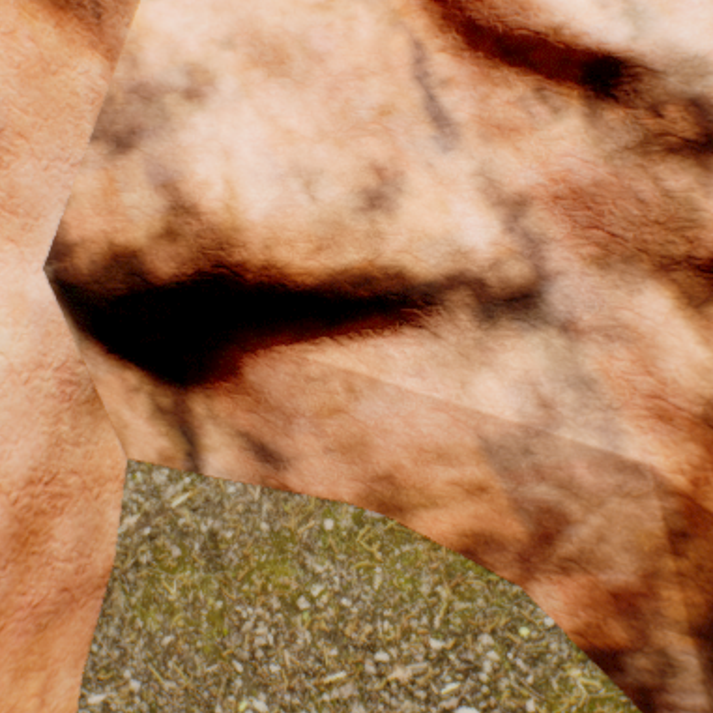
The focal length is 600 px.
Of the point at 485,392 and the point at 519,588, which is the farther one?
the point at 519,588

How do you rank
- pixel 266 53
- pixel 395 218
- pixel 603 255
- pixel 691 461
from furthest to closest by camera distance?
pixel 266 53 > pixel 395 218 > pixel 603 255 > pixel 691 461

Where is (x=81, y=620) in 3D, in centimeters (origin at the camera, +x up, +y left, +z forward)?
(-124, 133, 303)

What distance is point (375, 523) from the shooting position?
2.92 metres

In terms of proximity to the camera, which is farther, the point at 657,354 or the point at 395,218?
the point at 395,218

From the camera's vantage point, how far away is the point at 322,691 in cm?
292

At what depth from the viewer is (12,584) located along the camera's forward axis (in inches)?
107

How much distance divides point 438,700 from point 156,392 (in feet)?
6.14

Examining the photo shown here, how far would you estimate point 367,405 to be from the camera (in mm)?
2689

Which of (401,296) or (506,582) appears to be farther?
(506,582)

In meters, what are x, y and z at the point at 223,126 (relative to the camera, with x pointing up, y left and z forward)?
(1.24, 0.71, 3.03)

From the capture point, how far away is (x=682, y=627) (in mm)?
2609

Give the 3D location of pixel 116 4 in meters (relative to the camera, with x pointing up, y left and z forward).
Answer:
(2.06, 1.40, 3.20)

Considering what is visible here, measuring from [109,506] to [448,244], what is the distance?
2.14m

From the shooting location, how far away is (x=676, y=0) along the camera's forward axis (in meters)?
2.67

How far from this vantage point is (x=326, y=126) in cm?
299

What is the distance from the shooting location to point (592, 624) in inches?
110

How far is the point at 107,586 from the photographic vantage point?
313 centimetres

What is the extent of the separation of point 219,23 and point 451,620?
11.0 ft

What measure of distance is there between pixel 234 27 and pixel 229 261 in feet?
4.98

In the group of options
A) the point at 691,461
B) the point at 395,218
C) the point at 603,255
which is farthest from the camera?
the point at 395,218

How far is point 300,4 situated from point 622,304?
2430 millimetres

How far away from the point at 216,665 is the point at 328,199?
226cm
